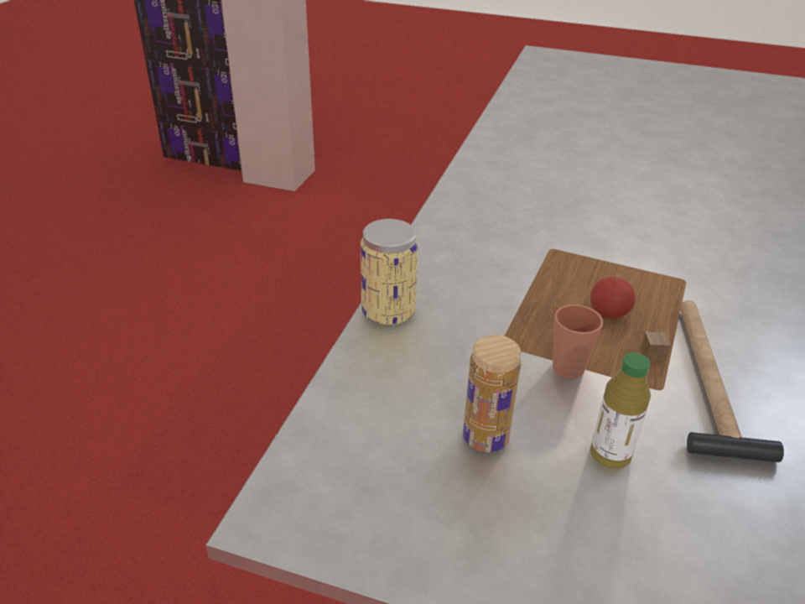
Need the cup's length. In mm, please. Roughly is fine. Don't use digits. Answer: One hundred four millimetres
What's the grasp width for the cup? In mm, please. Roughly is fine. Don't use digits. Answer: Fifty-six millimetres
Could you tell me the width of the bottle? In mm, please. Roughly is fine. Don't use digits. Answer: Fifty millimetres
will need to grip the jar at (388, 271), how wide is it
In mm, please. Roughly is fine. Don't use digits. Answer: Eighty-one millimetres
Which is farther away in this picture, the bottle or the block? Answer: The block
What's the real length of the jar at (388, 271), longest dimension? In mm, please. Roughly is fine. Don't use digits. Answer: One hundred sixty-one millimetres
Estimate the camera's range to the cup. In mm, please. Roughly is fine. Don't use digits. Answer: Nine hundred eighty-seven millimetres
